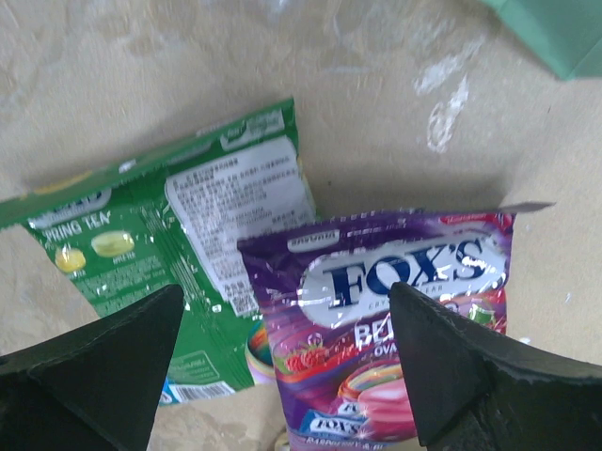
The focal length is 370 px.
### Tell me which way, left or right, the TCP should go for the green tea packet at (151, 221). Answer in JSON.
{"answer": "left"}

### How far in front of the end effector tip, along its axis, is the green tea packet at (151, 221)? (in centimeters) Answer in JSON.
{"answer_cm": 2.7}

